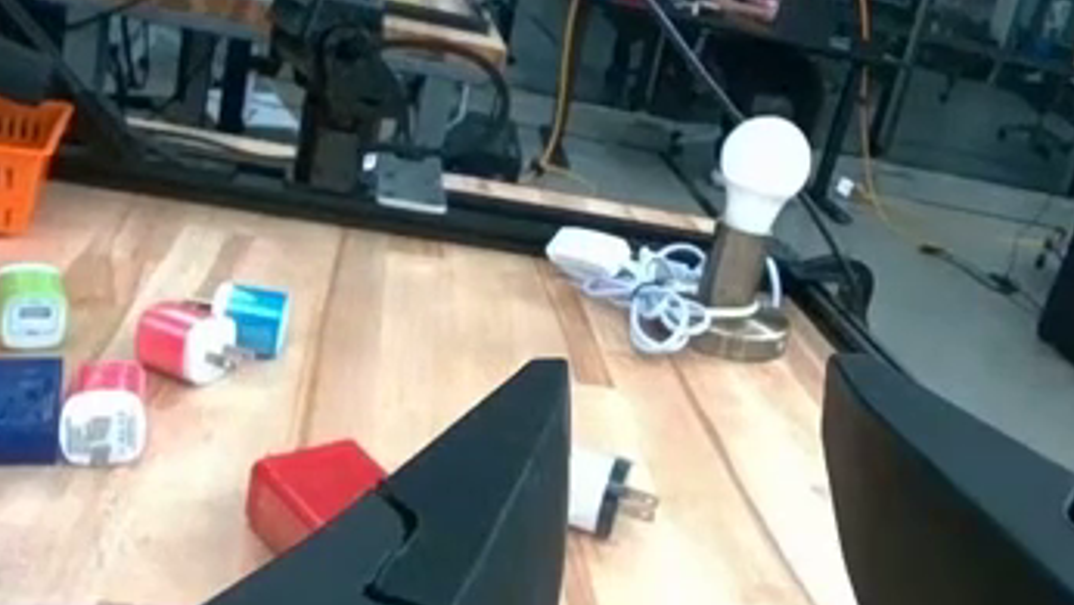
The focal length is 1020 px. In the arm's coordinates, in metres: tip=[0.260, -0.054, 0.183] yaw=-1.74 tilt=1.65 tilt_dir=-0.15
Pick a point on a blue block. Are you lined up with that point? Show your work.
Blue block: at (13, 398)
Where the gripper would land if it went straight down: below the image
Error right in the image ≈ -0.229 m
Error up in the image ≈ 0.273 m
Image right, in the arm's axes = (cos(yaw), sin(yaw)) = (cos(-1.74), sin(-1.74)) = (-0.168, -0.986)
Image up, in the arm's axes = (-sin(yaw), cos(yaw)) = (0.986, -0.168)
Move = error right × image right + error up × image up = -0.229 × (-0.168, -0.986) + 0.273 × (0.986, -0.168) = (0.308, 0.180) m
Goal = tip + move = (0.260, -0.054) + (0.308, 0.180) = (0.568, 0.126) m
Distance to move = √(0.308² + 0.180²) = 0.357 m
Lined up (within 0.02 m)? 0.357 ≥ 0.02, so no
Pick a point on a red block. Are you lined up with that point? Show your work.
Red block: at (308, 482)
Where the gripper would land if it went straight down: below the image
Error right in the image ≈ -0.101 m
Error up in the image ≈ 0.246 m
Image right, in the arm's axes = (cos(yaw), sin(yaw)) = (cos(-1.74), sin(-1.74)) = (-0.168, -0.986)
Image up, in the arm's axes = (-sin(yaw), cos(yaw)) = (0.986, -0.168)
Move = error right × image right + error up × image up = -0.101 × (-0.168, -0.986) + 0.246 × (0.986, -0.168) = (0.260, 0.058) m
Goal = tip + move = (0.260, -0.054) + (0.260, 0.058) = (0.520, 0.004) m
Distance to move = √(0.260² + 0.058²) = 0.266 m
Lined up (within 0.02 m)? 0.266 ≥ 0.02, so no
